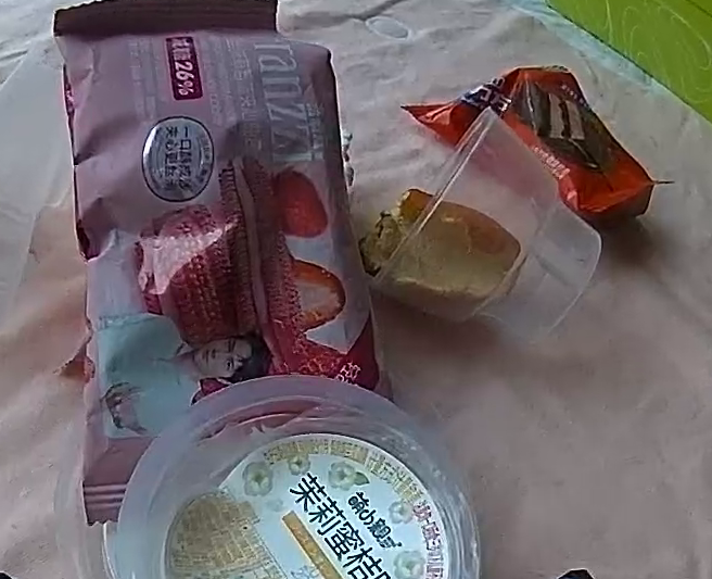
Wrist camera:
For this photo, is the orange wrapper @ (x=556, y=146) or the pink snack wrapper @ (x=219, y=200) closer to the camera?
a. the pink snack wrapper b. the orange wrapper

a

How far from the camera would you say the point at (x=113, y=296) is?
a. 225 mm b. 144 mm c. 92 mm

b

Which of the two, the point at (x=102, y=353) or the point at (x=80, y=296), is further from the camera?
a. the point at (x=80, y=296) b. the point at (x=102, y=353)

a

What depth would a depth sensor at the camera report for the point at (x=678, y=532)?
a. 78 mm b. 172 mm c. 116 mm d. 53 mm

b

From where the camera is, is the point at (x=566, y=200) the more distant one compared to the point at (x=11, y=274)?
a. Yes b. No

a

Need depth of the point at (x=359, y=340) from the camera.
a. 688 mm b. 158 mm c. 258 mm d. 421 mm

b

